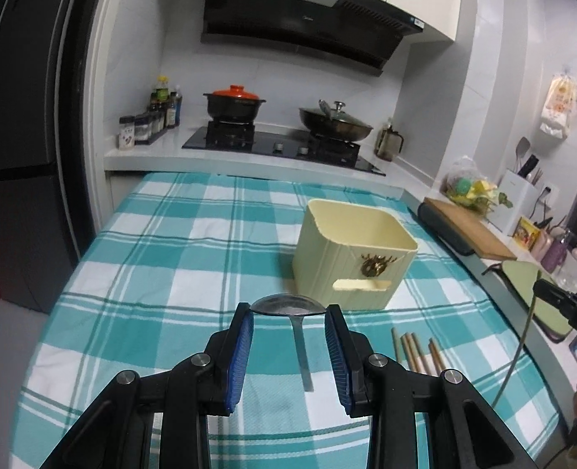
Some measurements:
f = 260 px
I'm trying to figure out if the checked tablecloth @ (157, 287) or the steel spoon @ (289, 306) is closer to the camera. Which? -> The steel spoon.
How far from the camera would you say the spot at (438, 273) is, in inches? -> 20.4 in.
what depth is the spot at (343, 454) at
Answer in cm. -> 19.0 cm.
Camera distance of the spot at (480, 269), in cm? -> 50.5 cm.
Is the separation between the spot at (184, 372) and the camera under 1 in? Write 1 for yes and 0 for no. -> 0
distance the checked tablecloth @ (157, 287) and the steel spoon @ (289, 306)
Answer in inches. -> 11.5 in.
